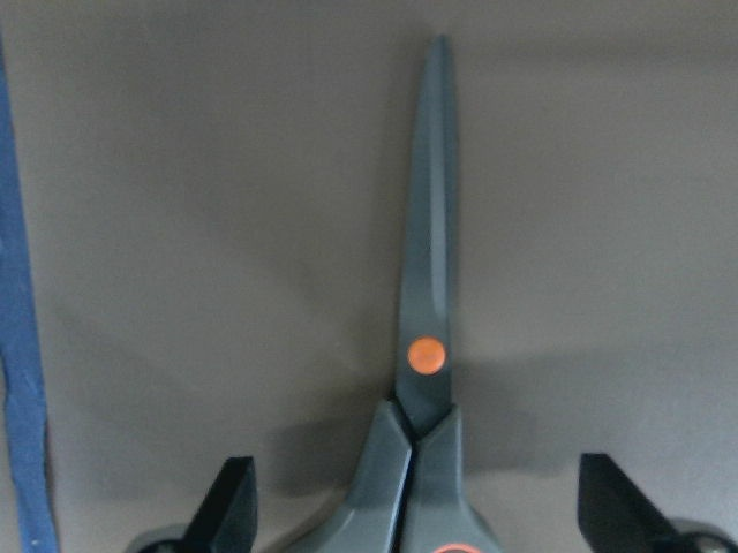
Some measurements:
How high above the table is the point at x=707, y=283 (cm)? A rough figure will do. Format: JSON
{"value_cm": 0}
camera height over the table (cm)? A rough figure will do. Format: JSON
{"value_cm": 14}
